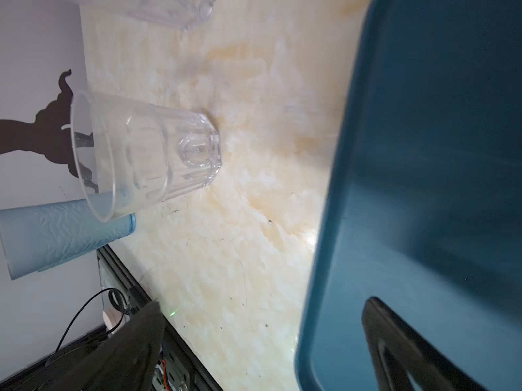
Operator: A gripper heading camera-right to come level with the frosted blue tumbler halts here. Which error is this, stopped short or overshot?
Robot: overshot
Operator: With 12 o'clock as straight ahead, which is closer to the direction of the frosted blue tumbler for a viewer in front of the camera looking back at it: 9 o'clock or 3 o'clock?
Robot: 3 o'clock
